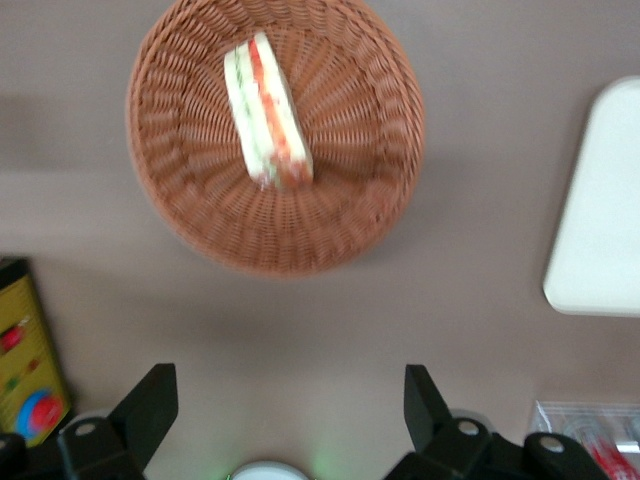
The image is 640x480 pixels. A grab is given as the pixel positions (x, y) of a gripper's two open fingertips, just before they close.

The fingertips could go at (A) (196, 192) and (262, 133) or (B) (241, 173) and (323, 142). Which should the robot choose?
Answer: B

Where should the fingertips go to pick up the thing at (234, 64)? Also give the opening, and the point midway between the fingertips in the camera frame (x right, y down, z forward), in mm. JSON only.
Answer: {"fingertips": [[232, 151], [305, 104]], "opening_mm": 80, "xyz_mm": [-49, -105, 350]}

